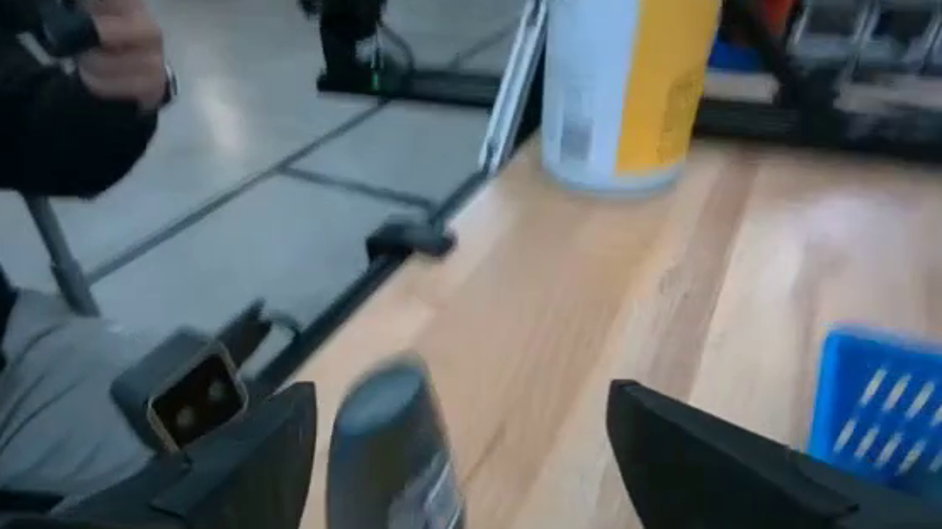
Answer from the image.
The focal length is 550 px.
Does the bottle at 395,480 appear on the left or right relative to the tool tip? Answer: left
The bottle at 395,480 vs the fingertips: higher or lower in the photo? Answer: lower
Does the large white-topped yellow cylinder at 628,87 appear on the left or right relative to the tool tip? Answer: right
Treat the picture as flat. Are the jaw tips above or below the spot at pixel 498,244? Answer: below
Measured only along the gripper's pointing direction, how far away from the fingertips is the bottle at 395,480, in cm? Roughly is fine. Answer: 2
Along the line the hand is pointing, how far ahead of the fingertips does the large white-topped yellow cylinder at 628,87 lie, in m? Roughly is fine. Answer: 0.29
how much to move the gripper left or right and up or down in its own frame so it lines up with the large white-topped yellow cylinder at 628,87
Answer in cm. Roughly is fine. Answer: 13 right, then 7 up
